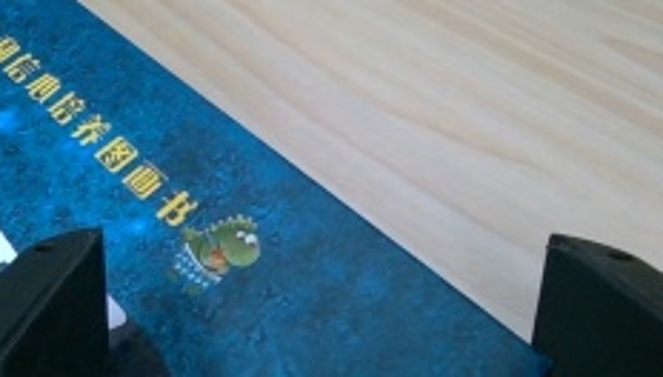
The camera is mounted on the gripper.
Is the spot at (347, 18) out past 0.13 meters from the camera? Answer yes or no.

Yes

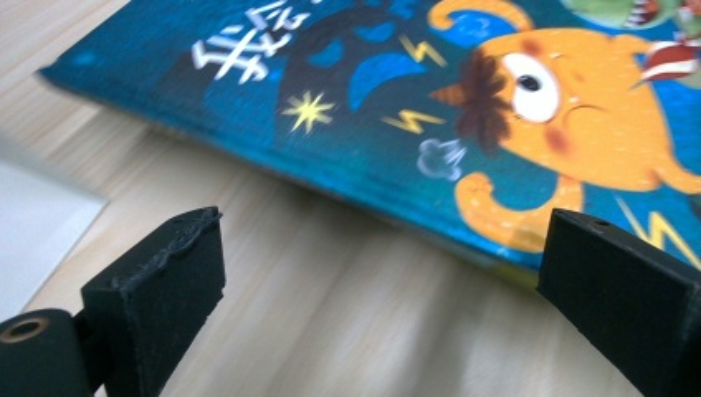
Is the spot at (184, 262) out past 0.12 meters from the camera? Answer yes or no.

No

